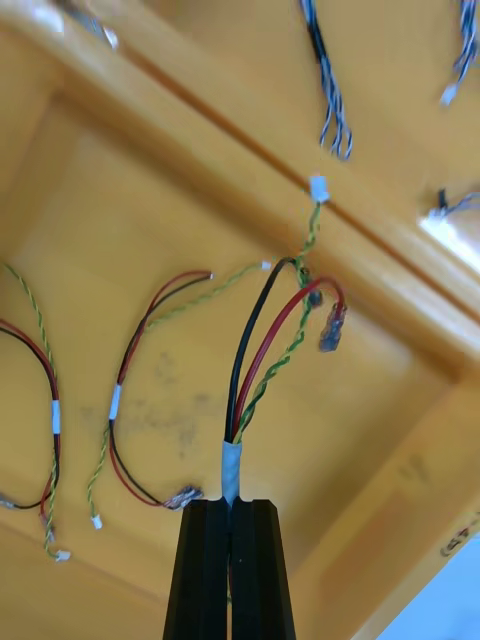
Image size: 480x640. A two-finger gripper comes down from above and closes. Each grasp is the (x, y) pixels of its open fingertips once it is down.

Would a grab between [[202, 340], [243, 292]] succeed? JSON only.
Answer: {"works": false, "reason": "misses"}

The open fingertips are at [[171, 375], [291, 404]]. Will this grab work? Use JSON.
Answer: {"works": true}

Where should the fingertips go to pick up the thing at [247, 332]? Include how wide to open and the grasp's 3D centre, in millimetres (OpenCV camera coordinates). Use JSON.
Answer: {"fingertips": [[227, 413], [263, 368]], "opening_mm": 27, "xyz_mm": [6, 32, 174]}

